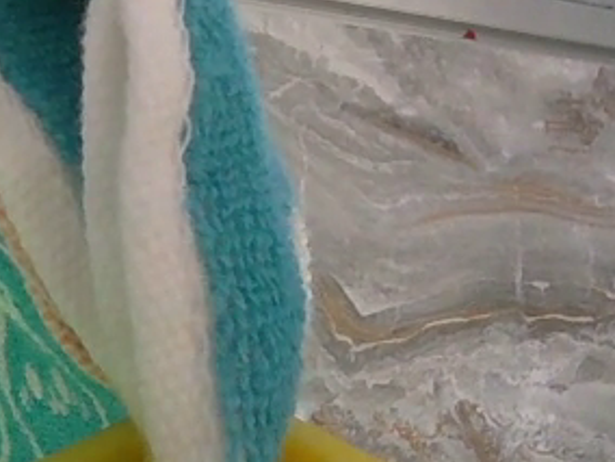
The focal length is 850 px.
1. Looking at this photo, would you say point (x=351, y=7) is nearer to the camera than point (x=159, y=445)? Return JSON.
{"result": false}
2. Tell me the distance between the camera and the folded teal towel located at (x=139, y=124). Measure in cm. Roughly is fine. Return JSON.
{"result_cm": 6}
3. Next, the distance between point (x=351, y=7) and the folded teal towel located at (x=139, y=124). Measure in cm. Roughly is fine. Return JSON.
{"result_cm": 33}
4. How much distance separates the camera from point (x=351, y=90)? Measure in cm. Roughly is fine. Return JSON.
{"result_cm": 37}
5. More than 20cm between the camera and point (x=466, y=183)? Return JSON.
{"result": true}
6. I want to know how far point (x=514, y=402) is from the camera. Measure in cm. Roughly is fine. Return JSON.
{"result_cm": 38}
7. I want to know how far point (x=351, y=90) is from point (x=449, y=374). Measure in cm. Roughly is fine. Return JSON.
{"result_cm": 13}
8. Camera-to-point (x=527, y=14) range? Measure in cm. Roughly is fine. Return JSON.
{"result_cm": 42}
